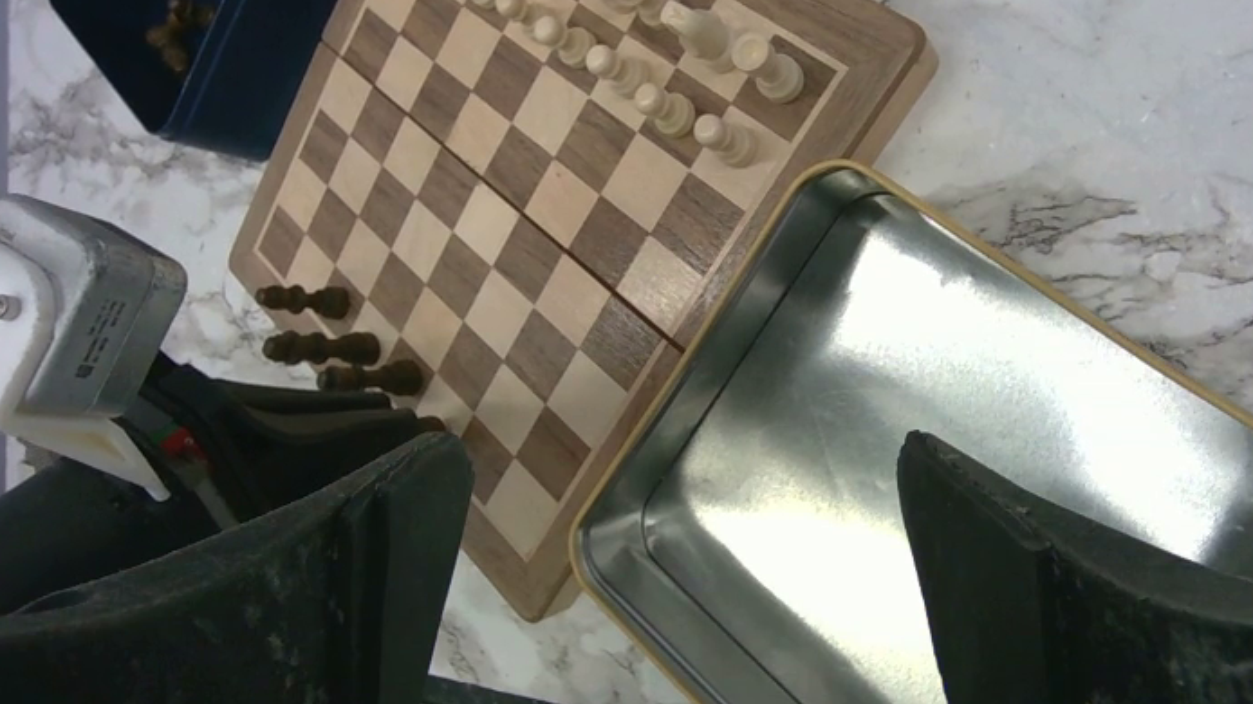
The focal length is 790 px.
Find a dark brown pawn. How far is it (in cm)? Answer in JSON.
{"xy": [396, 378], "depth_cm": 36.7}
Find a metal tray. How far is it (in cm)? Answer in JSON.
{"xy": [885, 333], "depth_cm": 29.3}
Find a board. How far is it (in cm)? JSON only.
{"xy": [535, 233], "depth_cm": 34.3}
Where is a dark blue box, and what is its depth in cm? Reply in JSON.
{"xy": [215, 111], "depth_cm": 42.9}
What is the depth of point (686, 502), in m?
0.332
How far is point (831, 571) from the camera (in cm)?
30.4
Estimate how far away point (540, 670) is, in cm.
37.1
